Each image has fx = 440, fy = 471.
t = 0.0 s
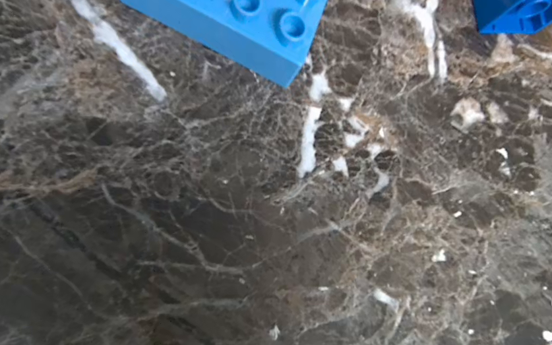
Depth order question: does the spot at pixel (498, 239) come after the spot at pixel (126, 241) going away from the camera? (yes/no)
Yes
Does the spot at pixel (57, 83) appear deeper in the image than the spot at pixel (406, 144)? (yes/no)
No
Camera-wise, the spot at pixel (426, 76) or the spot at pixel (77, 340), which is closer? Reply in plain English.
The nearer one is the spot at pixel (77, 340).
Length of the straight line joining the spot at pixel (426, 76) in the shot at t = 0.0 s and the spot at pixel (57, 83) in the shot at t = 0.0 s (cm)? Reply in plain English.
Roughly 14 centimetres.
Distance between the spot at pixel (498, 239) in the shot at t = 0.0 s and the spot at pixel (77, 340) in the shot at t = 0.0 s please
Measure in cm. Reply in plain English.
Just about 16 centimetres.
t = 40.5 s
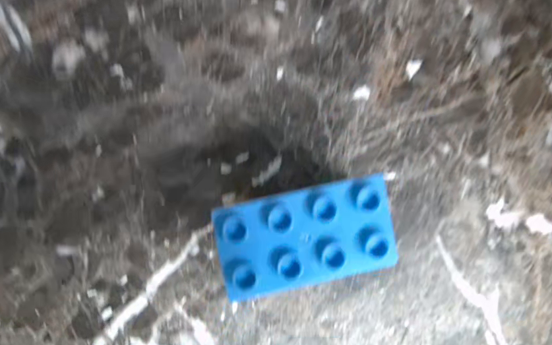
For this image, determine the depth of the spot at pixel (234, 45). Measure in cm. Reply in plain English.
I'd say 22 centimetres.
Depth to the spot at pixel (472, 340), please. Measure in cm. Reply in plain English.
22 centimetres, roughly.
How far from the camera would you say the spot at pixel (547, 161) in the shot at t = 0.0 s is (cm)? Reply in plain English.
I'd estimate 19 centimetres.
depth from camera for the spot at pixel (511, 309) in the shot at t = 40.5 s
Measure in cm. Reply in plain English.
22 centimetres from the camera.
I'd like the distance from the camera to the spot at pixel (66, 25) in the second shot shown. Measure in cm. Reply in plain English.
Somewhere near 21 centimetres.
